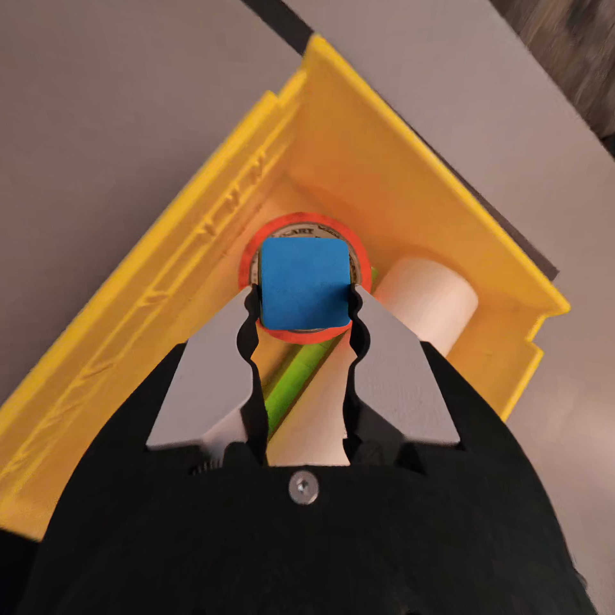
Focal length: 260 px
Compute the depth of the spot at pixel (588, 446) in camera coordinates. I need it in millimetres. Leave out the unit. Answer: 363
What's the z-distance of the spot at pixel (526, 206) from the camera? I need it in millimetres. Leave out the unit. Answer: 282
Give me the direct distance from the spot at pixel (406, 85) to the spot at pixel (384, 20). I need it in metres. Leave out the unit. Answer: 0.056
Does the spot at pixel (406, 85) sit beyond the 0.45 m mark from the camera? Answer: no
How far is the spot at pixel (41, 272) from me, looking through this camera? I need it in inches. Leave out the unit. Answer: 7.0
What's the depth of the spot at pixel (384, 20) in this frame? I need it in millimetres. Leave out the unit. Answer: 228
